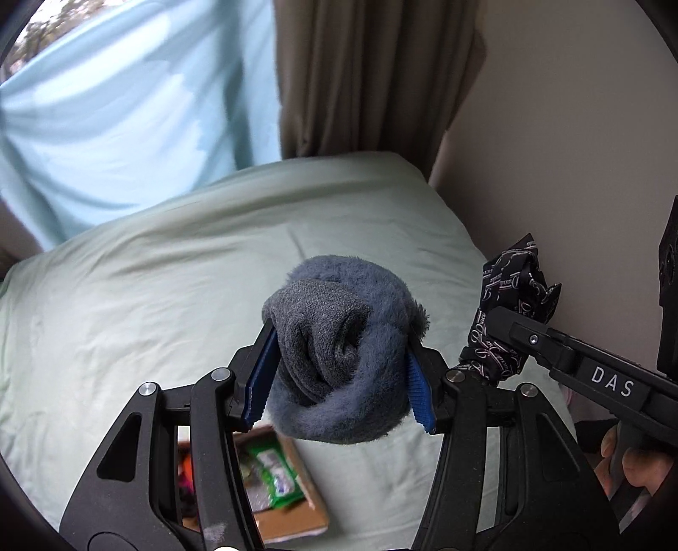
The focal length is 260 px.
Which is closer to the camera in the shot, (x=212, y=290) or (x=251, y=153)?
(x=212, y=290)

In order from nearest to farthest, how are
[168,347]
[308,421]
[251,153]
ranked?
[308,421] → [168,347] → [251,153]

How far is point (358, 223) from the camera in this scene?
0.587 meters

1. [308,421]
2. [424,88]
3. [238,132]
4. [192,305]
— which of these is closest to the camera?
[308,421]

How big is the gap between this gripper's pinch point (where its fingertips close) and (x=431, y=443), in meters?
0.379

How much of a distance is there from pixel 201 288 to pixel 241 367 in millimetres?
457

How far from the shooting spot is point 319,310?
8.0cm

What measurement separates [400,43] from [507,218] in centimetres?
54.7

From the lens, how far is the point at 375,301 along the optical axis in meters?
0.092

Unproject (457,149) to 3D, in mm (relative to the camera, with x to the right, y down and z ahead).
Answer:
(357, -343, 684)

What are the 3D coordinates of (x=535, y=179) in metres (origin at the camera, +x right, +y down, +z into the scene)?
(0.469, -0.199, 0.470)

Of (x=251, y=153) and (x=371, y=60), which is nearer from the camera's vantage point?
(x=371, y=60)

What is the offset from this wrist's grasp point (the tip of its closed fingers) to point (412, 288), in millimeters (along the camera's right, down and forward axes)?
(147, 19, 379)

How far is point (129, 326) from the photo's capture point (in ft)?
1.274

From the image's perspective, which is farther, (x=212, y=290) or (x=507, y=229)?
(x=507, y=229)

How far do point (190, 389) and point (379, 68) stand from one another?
2.340 feet

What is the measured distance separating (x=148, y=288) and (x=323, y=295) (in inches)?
21.00

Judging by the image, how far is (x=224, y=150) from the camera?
0.729m

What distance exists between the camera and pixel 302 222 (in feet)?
1.862

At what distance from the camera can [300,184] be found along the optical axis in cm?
58.5

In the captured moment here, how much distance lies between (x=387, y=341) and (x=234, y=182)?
61.3 centimetres

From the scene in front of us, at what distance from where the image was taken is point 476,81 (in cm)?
51.0

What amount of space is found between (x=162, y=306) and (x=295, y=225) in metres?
0.336

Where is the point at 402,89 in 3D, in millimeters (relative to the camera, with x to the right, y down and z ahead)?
(174, -485, 599)

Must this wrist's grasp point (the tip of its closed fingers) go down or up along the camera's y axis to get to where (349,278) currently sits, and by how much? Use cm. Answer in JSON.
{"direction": "up", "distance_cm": 2.9}

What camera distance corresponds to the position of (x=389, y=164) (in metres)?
0.691

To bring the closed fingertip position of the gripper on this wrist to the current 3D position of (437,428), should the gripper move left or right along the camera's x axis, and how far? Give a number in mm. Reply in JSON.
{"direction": "right", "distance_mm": 26}
